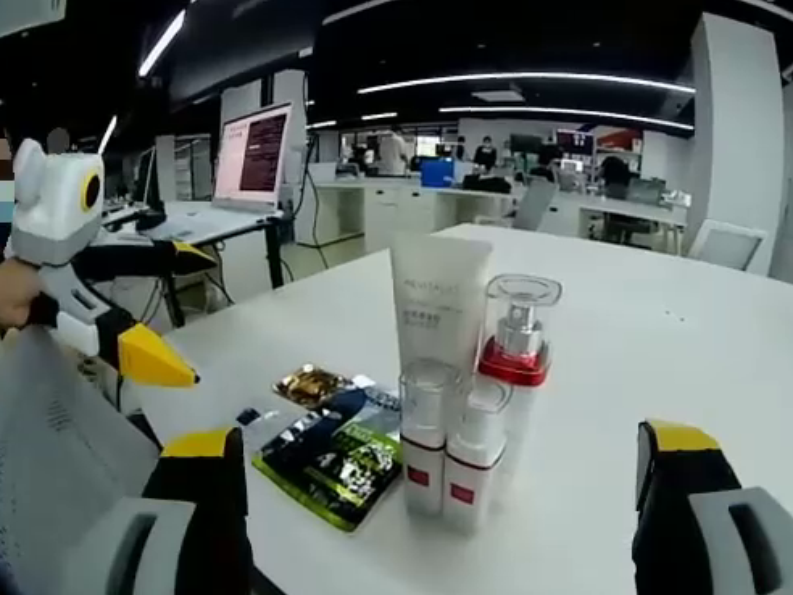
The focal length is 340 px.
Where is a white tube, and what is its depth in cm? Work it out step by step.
Position in the image: (439, 315)
Edge pixels: (394, 300), (484, 307)
Size in the image = √((484 − 394)² + (307 − 300)²) = 90 px
True size ≈ 5.2 cm
Distance from the camera = focal length × true size ÷ size in the image = 340 × 5.2 ÷ 90 = 19.6 cm
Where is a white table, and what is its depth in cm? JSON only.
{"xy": [701, 360], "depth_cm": 37.3}
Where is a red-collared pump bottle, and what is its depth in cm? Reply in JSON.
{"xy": [513, 360], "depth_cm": 17.2}
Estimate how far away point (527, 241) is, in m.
1.049
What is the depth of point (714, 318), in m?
0.497
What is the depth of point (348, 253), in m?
3.382
